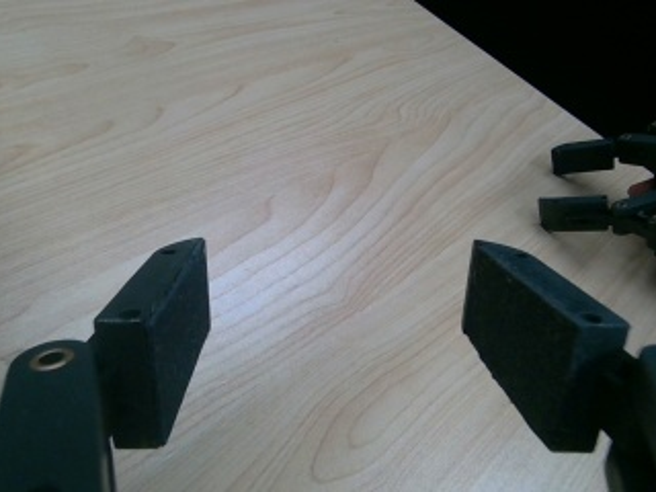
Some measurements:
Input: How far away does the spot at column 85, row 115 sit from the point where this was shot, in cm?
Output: The camera is 25.5 centimetres from the spot at column 85, row 115.
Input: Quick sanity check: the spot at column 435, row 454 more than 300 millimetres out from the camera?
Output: no
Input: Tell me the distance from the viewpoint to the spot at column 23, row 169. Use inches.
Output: Roughly 8.7 inches.
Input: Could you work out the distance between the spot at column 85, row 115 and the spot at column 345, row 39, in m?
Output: Approximately 0.238 metres.
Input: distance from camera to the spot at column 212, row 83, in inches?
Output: 12.1 inches.
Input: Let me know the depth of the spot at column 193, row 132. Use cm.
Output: Approximately 27.4 centimetres.
